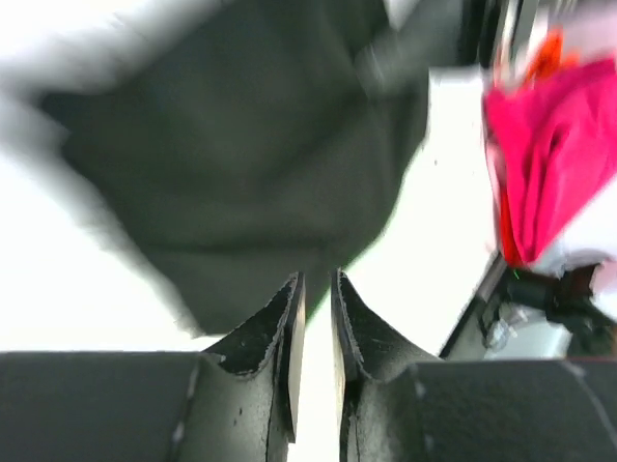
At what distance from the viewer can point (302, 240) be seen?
0.30 m

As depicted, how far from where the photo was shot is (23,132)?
0.560ft

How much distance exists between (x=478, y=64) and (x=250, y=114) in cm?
16.0

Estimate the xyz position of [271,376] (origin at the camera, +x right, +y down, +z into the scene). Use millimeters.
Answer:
(-6, 22, 63)

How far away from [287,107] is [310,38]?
1.92 inches

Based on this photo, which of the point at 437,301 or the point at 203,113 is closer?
the point at 203,113

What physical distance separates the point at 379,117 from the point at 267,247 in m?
0.15

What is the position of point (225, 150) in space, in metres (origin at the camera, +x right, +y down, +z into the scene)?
(-0.048, -0.047, 0.237)

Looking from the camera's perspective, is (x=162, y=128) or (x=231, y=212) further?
(x=231, y=212)

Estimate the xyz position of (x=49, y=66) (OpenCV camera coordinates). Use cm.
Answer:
(-10.9, -6.9, 17.3)

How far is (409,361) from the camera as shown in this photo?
7.4cm

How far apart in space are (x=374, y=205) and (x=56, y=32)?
0.25 meters

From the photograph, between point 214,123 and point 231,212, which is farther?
point 231,212

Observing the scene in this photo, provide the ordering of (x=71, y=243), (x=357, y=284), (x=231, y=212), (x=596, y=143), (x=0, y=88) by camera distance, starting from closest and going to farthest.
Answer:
(x=0, y=88) < (x=71, y=243) < (x=231, y=212) < (x=357, y=284) < (x=596, y=143)

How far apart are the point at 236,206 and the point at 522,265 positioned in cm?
49.2

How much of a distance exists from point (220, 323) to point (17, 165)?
0.14 meters

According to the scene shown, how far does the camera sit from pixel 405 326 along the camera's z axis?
43.3 cm

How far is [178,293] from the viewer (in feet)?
0.77

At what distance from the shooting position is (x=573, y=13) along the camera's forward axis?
251 millimetres

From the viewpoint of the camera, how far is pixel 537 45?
1.847ft

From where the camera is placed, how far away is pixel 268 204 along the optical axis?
268 mm

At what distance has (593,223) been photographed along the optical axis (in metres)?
0.79

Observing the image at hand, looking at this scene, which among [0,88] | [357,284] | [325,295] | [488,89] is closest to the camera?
[0,88]
